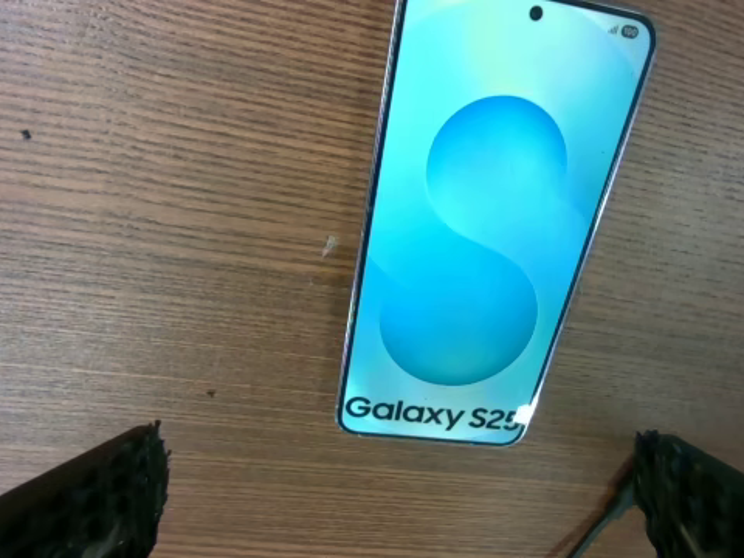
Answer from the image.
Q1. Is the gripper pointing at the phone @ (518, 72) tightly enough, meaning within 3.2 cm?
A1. no

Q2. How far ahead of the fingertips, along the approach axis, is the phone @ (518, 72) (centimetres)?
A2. The approach-axis offset between the TCP and the phone @ (518, 72) is 7.4 cm.

